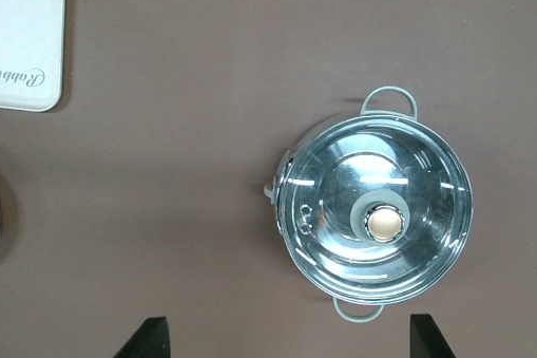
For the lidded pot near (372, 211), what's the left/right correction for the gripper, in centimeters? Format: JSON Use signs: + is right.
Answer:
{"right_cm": 7.6}
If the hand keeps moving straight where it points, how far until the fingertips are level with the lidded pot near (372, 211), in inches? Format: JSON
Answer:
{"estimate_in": 11.4}
